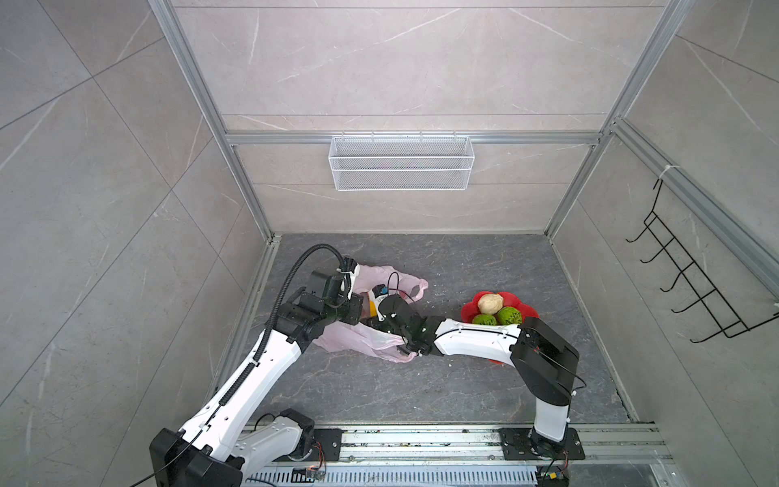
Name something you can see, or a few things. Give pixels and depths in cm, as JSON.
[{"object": "white wire mesh basket", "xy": [352, 168], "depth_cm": 95.5}, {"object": "black wire hook rack", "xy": [732, 324], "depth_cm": 59.4}, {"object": "aluminium mounting rail", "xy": [363, 446], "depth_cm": 76.2}]
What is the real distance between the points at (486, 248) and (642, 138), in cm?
57.1
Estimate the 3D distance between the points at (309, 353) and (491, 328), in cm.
59.3
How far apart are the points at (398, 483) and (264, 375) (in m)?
0.481
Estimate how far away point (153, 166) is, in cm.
68.6
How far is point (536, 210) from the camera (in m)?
1.187
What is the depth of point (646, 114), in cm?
80.8
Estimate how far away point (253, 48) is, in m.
0.764
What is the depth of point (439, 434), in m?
0.778
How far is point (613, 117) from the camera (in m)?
0.881
